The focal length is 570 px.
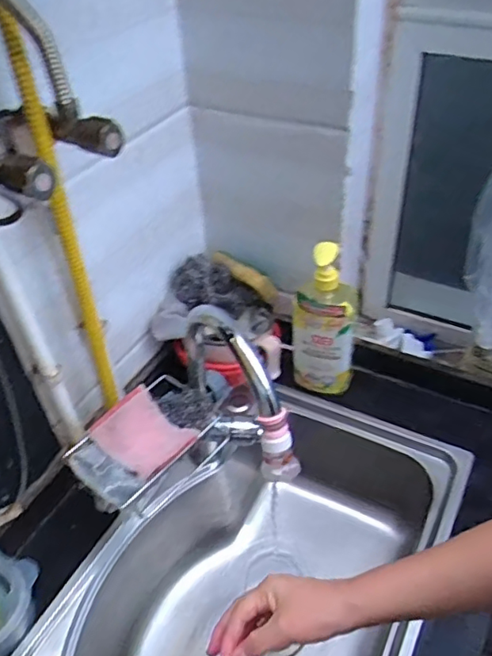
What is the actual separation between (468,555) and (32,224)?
563 millimetres

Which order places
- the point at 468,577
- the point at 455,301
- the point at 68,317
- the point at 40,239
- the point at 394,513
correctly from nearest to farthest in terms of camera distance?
the point at 468,577, the point at 40,239, the point at 68,317, the point at 394,513, the point at 455,301

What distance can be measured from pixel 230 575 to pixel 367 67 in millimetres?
773

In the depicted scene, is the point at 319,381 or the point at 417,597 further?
the point at 319,381

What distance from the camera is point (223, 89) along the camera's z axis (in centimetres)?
79.4

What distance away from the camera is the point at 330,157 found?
2.653 ft

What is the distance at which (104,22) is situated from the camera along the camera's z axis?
2.346ft

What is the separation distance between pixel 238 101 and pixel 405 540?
0.71 m

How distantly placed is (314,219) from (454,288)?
0.45 metres

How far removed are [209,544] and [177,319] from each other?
1.232 ft

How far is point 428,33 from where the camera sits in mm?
732

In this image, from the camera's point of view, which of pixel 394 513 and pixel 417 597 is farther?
pixel 394 513

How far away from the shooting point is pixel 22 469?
0.75 meters

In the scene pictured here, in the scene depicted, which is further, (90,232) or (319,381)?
(319,381)

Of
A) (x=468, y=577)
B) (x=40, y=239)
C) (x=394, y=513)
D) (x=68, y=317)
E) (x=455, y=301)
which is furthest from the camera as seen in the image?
(x=455, y=301)

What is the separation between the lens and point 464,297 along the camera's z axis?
121.4cm

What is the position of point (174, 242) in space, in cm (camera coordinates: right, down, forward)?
(-11.3, -13.6, 91.9)

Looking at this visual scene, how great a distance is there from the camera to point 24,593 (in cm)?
66.2

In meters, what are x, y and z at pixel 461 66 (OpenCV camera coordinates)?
(0.279, -0.337, 0.737)

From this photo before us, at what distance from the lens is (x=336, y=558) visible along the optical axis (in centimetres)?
91.5

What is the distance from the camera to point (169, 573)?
886 mm

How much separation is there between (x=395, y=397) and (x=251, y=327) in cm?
27.2

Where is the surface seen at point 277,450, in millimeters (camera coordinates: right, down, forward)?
(33, 125, 573)
